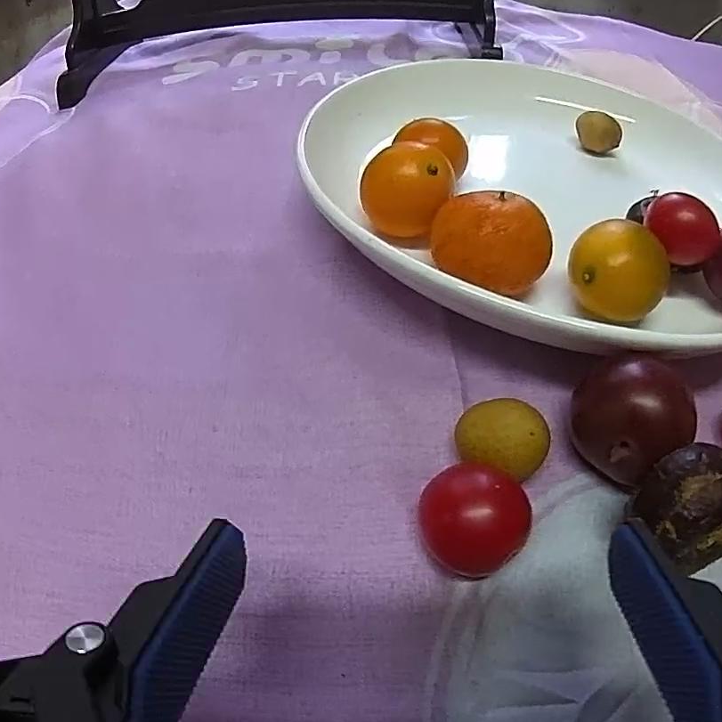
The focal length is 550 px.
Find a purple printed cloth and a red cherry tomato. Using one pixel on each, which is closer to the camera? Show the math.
Purple printed cloth: pixel (100, 332), depth ≈ 18.7 cm
Red cherry tomato: pixel (475, 513), depth ≈ 13.4 cm
Compare the depths: 13.4 < 18.7
Closer: red cherry tomato
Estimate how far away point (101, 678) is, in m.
0.06
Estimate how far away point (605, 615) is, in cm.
14.2
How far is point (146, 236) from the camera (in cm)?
22.2
